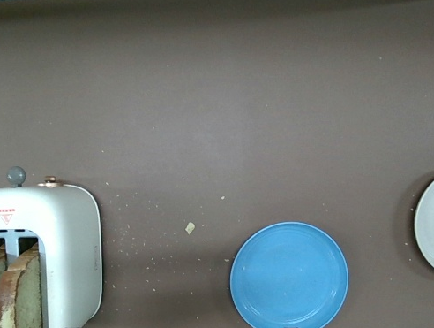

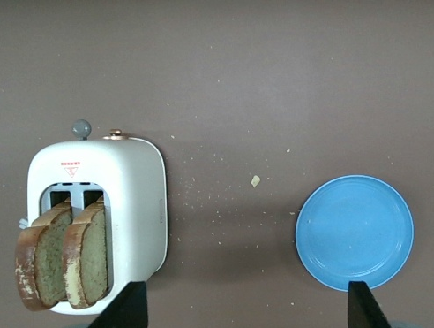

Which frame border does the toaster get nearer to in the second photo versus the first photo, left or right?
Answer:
right
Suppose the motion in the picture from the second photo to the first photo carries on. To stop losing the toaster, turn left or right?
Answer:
left
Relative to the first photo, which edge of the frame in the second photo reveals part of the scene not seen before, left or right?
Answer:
left
